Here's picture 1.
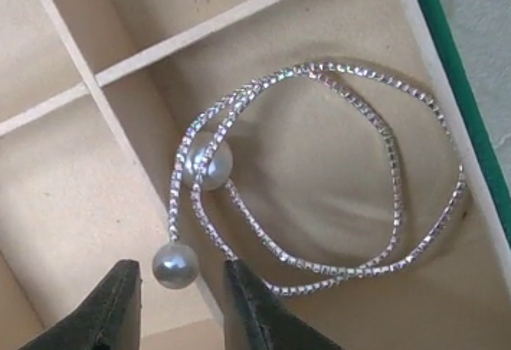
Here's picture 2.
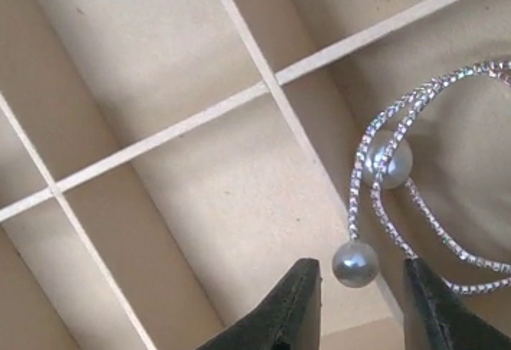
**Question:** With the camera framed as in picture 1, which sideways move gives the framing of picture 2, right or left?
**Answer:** left

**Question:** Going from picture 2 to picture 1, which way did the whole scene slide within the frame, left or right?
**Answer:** left

